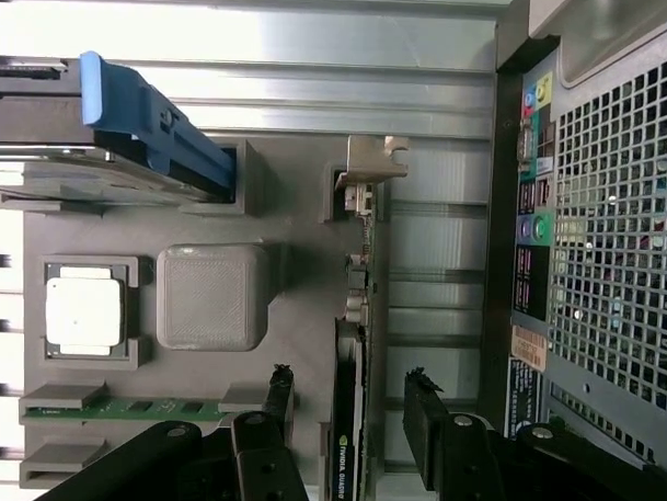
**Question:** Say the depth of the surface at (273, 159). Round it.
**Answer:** 26cm.

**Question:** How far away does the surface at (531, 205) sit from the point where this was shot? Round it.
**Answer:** 23cm.

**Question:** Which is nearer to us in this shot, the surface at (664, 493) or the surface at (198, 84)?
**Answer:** The surface at (664, 493).

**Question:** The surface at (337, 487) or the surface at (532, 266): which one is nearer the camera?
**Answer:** The surface at (337, 487).

